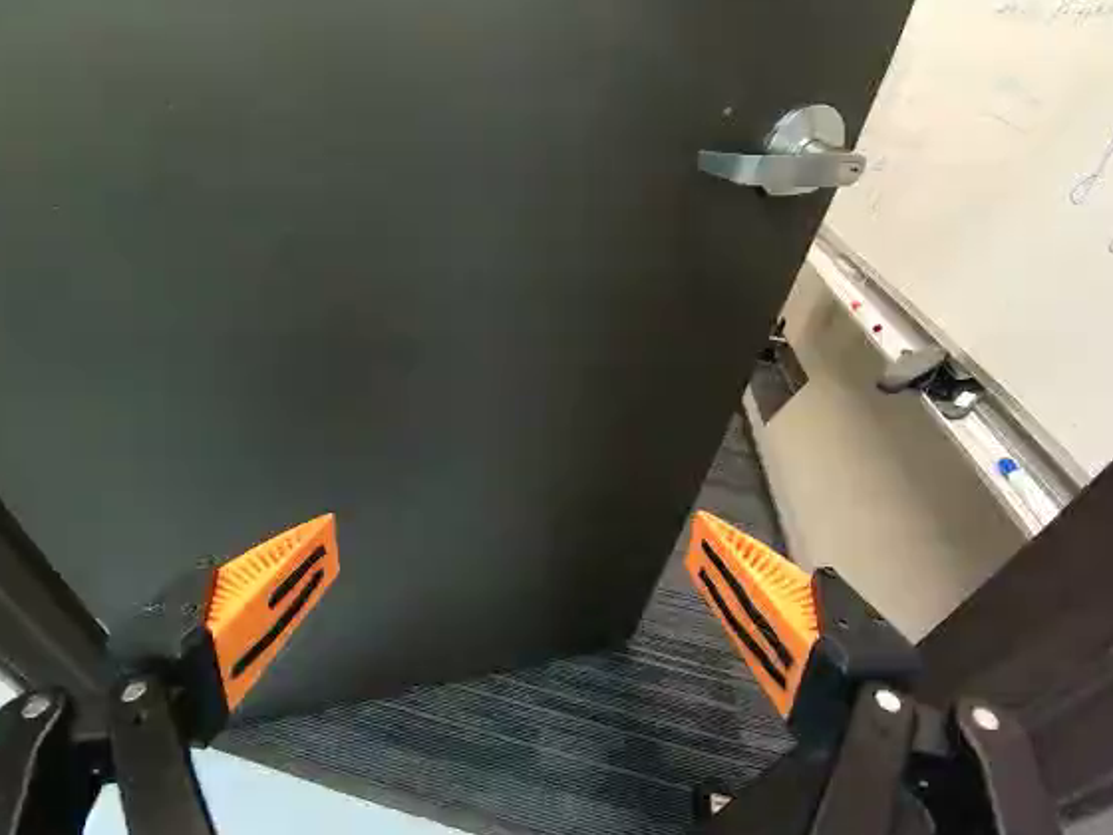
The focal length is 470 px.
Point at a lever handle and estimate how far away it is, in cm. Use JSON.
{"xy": [790, 158], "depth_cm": 45.2}
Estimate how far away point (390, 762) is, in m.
0.901
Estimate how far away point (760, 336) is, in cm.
64.4
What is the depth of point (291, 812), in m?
0.831
